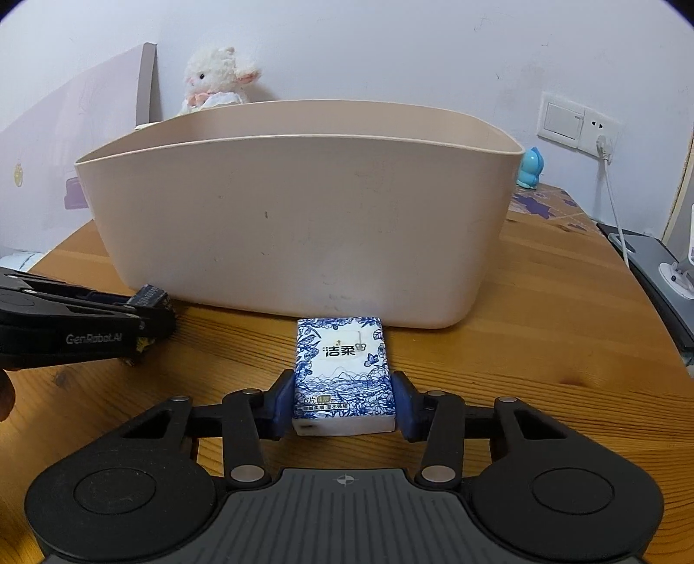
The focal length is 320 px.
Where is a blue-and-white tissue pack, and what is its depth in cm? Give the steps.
Pixel: (343, 392)
Edges: (295, 376), (389, 376)
Apparent size = 389 - 295 = 94 px
True size ≈ 4.1 cm
Depth = focal length · true size / apparent size = 320 · 4.1 / 94 = 14.0 cm
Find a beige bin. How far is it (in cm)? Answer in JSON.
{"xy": [299, 208], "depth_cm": 13.9}
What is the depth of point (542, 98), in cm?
40.9
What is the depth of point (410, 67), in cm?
44.2
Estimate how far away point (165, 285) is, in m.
0.198
